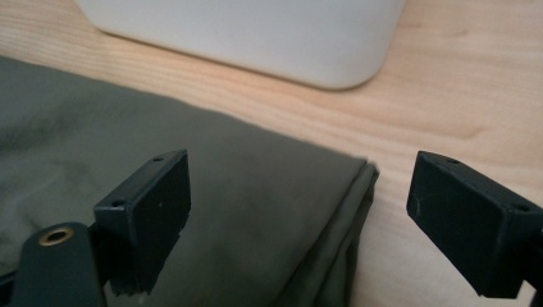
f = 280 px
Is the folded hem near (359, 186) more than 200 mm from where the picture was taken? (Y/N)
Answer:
N
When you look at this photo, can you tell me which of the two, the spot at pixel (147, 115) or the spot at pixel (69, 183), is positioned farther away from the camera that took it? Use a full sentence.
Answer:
From the camera's viewpoint, the farther of the spot at pixel (147, 115) and the spot at pixel (69, 183) is the spot at pixel (147, 115).
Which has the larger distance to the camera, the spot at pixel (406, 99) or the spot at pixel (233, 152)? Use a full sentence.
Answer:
Measured from the camera, the farther of the spot at pixel (406, 99) and the spot at pixel (233, 152) is the spot at pixel (406, 99).
